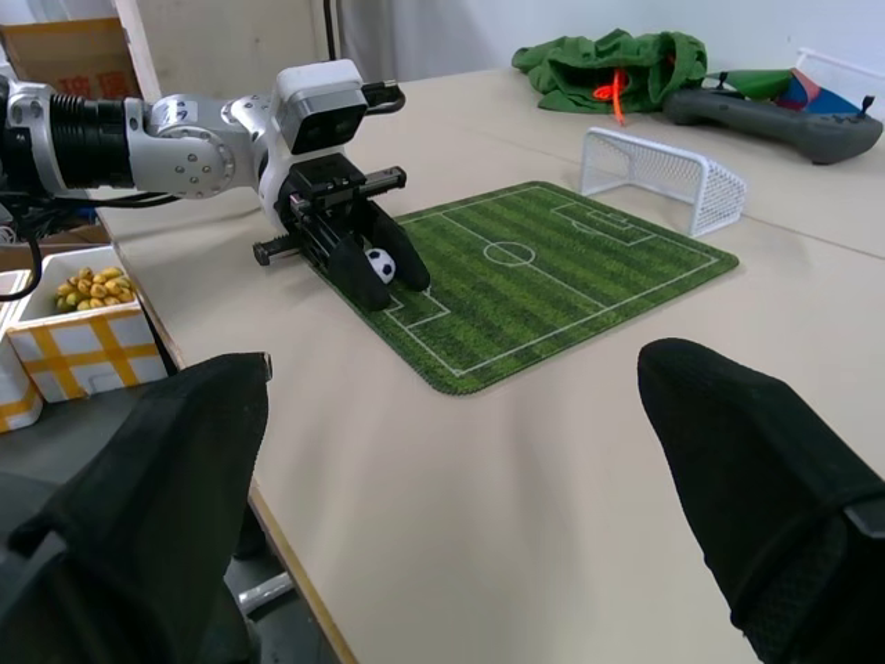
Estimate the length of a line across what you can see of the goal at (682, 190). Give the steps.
Actual span ≈ 12.9 cm
Endpoints: (583, 152), (742, 213)
Span in pixels = sqrt((742 - 583)^2 + (213 - 152)^2) = 170 px
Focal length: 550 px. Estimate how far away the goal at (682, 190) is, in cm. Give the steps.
Depth = focal length * actual span / span in pixels = 550 * 12.9 / 170 = 41.7 cm
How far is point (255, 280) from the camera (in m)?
0.35
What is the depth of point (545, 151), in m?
0.57
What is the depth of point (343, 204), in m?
0.35
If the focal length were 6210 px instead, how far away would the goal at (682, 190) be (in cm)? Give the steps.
Depth = focal length * actual span / span in pixels = 6210 * 12.9 / 170 = 471.2 cm
